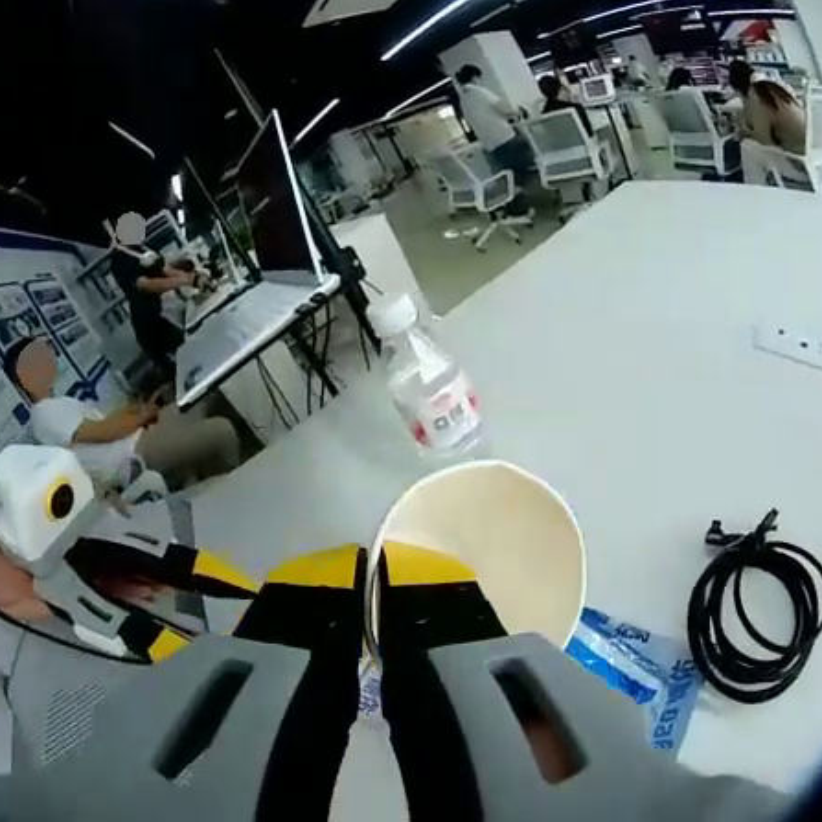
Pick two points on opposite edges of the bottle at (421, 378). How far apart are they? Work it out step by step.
Physical size ≈ 4.9 cm
Edge pixels: (392, 393), (455, 362)
Apparent size = sqrt((455 - 392)^2 + (393 - 362)^2) = 70 px
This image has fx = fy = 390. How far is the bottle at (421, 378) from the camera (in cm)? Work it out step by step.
Depth = focal length * physical size / apparent size = 390 * 4.9 / 70 = 27.3 cm
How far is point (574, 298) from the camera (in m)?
0.463
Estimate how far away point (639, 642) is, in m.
0.134
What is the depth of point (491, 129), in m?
2.915
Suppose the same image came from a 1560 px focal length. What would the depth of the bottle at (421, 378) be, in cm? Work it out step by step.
Depth = focal length * physical size / apparent size = 1560 * 4.9 / 70 = 109.2 cm
